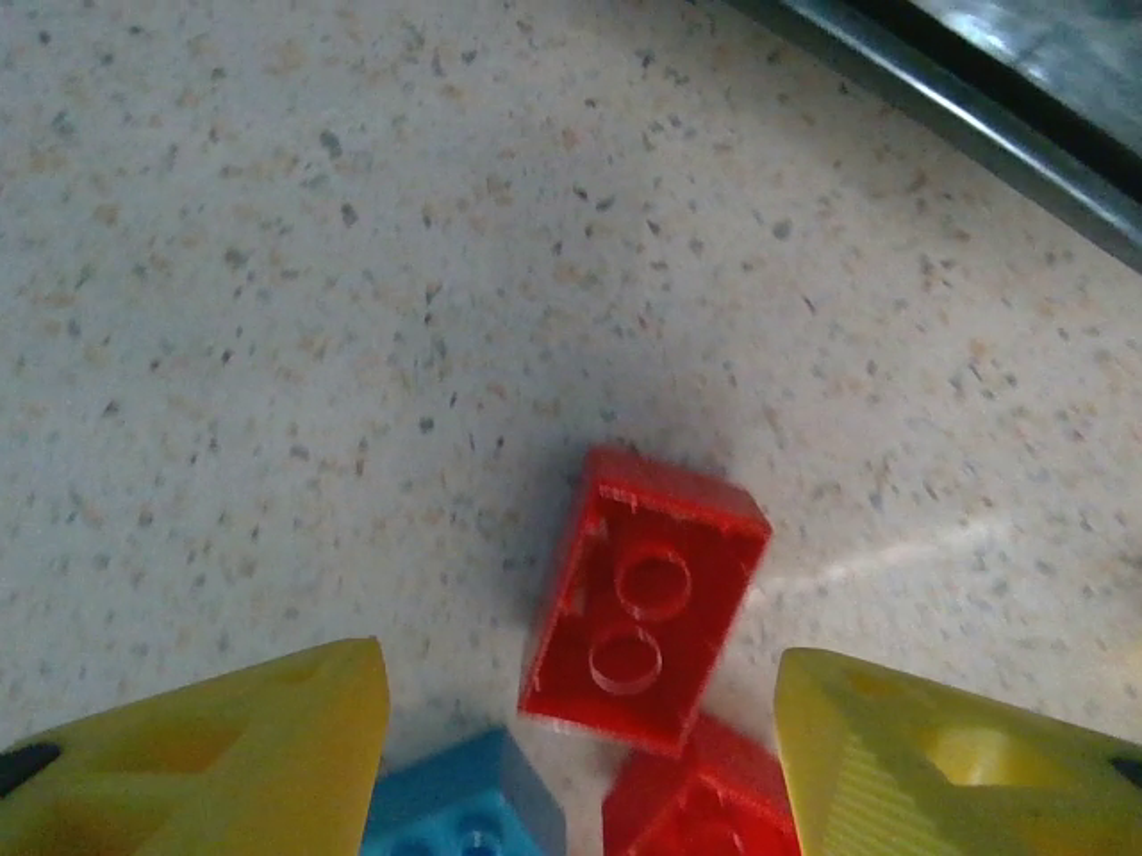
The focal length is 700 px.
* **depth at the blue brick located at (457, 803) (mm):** 138
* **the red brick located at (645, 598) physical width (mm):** 32
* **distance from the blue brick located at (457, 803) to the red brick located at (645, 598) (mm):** 60
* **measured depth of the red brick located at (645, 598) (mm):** 120
